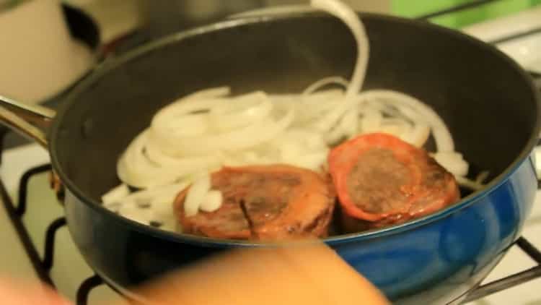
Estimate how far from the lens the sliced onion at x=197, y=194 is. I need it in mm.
641 millimeters
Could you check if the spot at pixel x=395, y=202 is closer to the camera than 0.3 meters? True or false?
false
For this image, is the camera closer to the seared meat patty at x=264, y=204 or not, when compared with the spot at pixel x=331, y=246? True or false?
false
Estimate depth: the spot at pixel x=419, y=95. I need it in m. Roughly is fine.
0.77 meters
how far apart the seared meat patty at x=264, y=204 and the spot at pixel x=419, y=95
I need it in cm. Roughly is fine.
19 centimeters
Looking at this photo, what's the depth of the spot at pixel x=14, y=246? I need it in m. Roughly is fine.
0.69 meters
